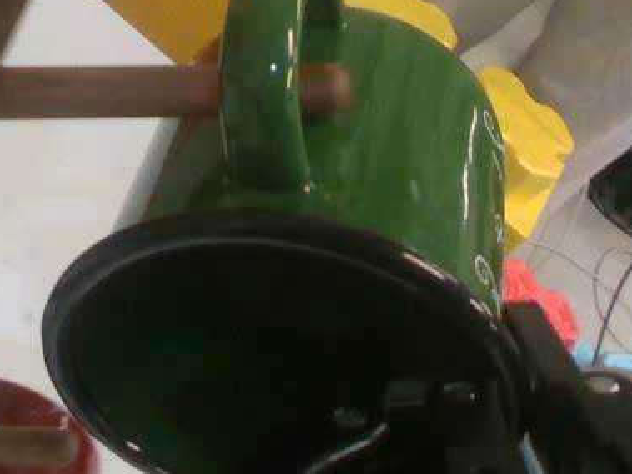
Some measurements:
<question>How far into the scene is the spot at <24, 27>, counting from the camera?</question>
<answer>approx. 56.7 cm</answer>
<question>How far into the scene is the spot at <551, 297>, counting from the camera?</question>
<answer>approx. 103.9 cm</answer>
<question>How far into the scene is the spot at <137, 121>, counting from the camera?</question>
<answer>approx. 57.0 cm</answer>
